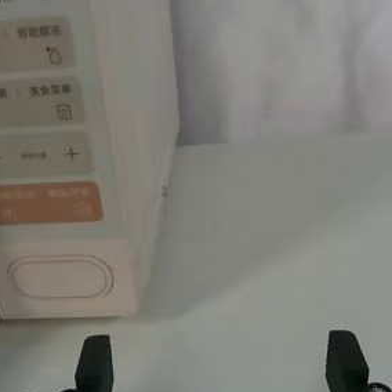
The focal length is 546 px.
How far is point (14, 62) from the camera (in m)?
0.239
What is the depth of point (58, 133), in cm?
25.2
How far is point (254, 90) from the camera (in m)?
0.601
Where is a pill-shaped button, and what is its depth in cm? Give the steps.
Location: (65, 278)
Endpoints: (13, 279), (112, 276)
Apparent span = √((112 − 13)² + (279 − 276)²) = 99 px
True span ≈ 5.4 cm
Depth = focal length × true span / apparent span = 546 × 5.4 / 99 = 29.8 cm
